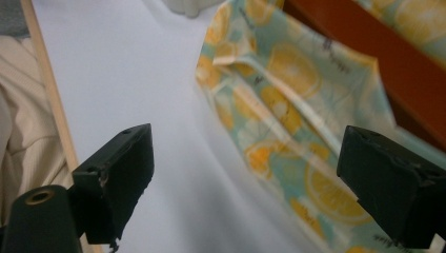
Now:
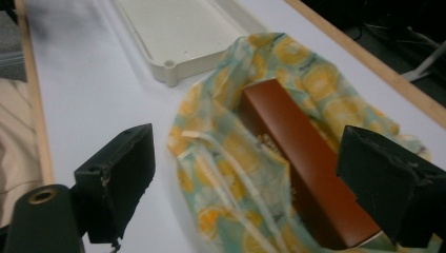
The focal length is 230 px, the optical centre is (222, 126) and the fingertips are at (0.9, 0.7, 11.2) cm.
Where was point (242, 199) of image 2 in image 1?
[300, 129]
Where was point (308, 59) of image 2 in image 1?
out of view
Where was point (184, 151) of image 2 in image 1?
[218, 84]
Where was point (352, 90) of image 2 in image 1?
out of view
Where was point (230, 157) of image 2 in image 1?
[278, 82]
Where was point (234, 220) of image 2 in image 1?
[292, 156]
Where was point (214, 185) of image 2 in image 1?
[260, 116]
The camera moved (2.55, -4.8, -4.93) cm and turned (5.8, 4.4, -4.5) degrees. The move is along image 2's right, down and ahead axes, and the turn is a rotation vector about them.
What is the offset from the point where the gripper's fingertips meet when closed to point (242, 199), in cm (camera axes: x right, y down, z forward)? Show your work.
In image 1: (300, 129)
Lens distortion: small
Without the rotation = (300, 129) rotated by (-5.8, -4.4, 4.5) degrees = (280, 157)
Parallax in y = 157 − 199 = -42 px
Pixels from centre = 157 − 126 = 31 px
Depth = (focal length × move down − pixels from centre × move ahead) / parallax = (230 × (-4.8) − 31 × (-4.93)) / (-42) = (-1104 − (-152.83)) / (-42) = -951.17 / (-42) = 22.6 cm
Right of the camera = (x − centre x) × depth / focal length = (242 − 222) × 22.6 / 230 = 2.0 cm
Down from the camera = (y − centre y) × depth / focal length = (199 − 126) × 22.6 / 230 = 7.2 cm
From the fingertips = (right, down, depth) − fingertips = (2.0, 7.2, 22.6) − (0.9, 0.7, 11.2) = (1.1, 6.5, 11.4) cm
If I closed now, would that point be between the fingertips? no
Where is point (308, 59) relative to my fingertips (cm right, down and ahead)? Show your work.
In image 1: out of view, so can't triangulate
Depth by eye ≈ 30.2 cm
Right of the camera = (x − centre x) × depth / focal length = (308 − 222) × 30.2 / 230 = 11.3 cm
Down from the camera = (y − centre y) × depth / focal length = (59 − 126) × 30.2 / 230 = -8.8 cm
From the fingertips = (right, down, depth) − fingertips = (11.3, -8.8, 30.2) − (0.9, 0.7, 11.2) = (10.4, -9.5, 19.0) cm
If I closed now, would that point be between the fingertips? no
